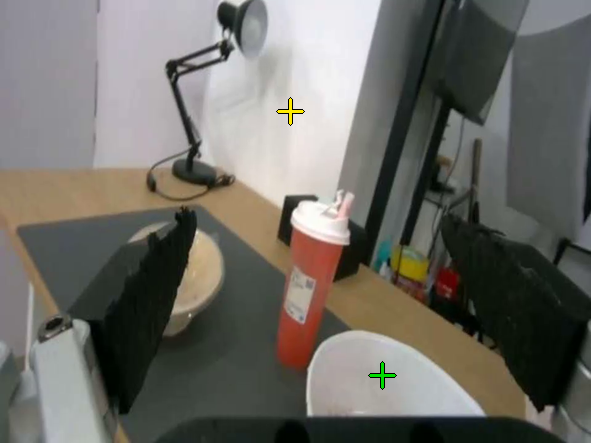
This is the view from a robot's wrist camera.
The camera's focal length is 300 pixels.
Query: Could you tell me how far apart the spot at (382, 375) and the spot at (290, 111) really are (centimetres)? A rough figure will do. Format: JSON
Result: {"value_cm": 74}
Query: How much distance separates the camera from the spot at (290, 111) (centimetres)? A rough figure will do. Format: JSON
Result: {"value_cm": 99}
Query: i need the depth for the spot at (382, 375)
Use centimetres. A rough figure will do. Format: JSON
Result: {"value_cm": 42}
